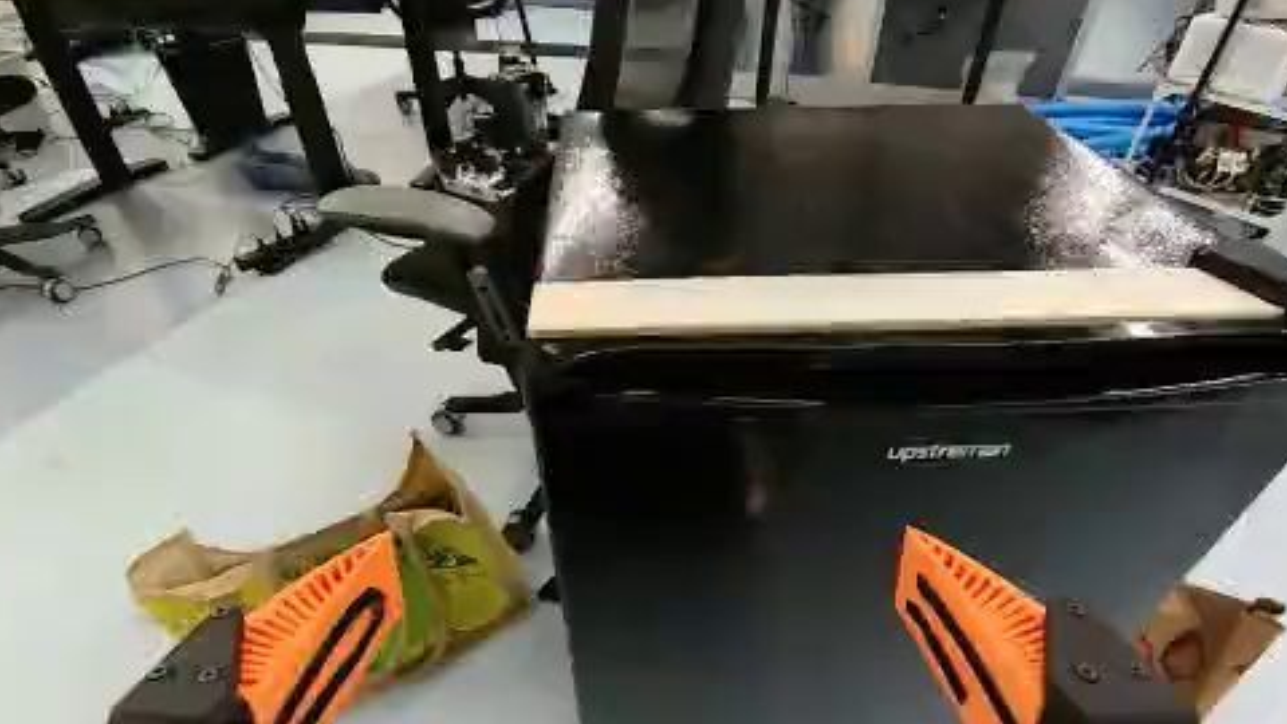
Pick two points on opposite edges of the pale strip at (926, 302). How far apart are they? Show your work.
Physical span ≈ 40.6 cm
Edges: (532, 312), (1250, 295)
Span in the image = √((1250 − 532)² + (312 − 295)²) = 718 px
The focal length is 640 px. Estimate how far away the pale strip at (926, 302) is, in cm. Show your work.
Distance from the camera = focal length × physical span ÷ span in the image = 640 × 40.6 ÷ 718 = 36.2 cm
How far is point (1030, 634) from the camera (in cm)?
13.3
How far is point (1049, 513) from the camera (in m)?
0.398
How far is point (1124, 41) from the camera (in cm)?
255.1
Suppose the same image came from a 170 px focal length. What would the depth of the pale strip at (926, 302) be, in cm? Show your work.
Distance from the camera = focal length × physical span ÷ span in the image = 170 × 40.6 ÷ 718 = 9.6 cm
